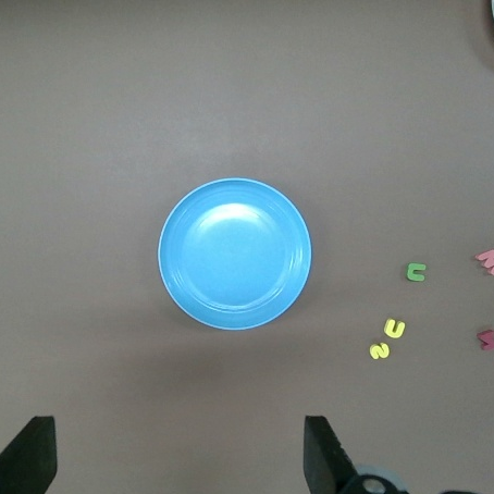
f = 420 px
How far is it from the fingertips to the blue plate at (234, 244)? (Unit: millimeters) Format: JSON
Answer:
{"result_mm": 411}
